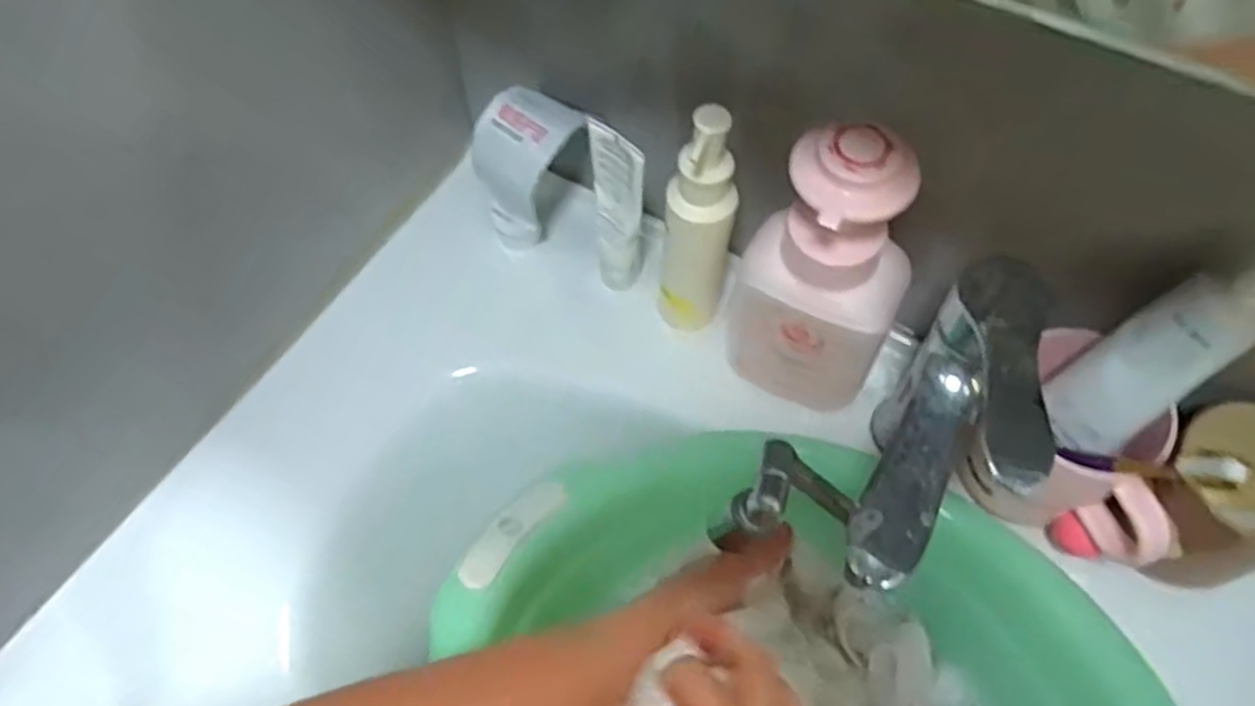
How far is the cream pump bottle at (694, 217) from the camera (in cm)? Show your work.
Endpoints: (710, 103), (692, 331)
Physical span ≈ 13.7 cm
Span in the image = √((710 − 692)² + (331 − 103)²) = 229 px
Focal length ≈ 830 px
Distance from the camera = focal length × physical span / span in the image = 830 × 13.7 / 229 = 49.7 cm
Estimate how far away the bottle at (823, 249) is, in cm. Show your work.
Endpoints: (887, 128), (767, 391)
Physical span ≈ 16.2 cm
Span in the image = √((887 − 767)² + (391 − 128)²) = 289 px
Distance from the camera = focal length × physical span / span in the image = 830 × 16.2 / 289 = 46.5 cm
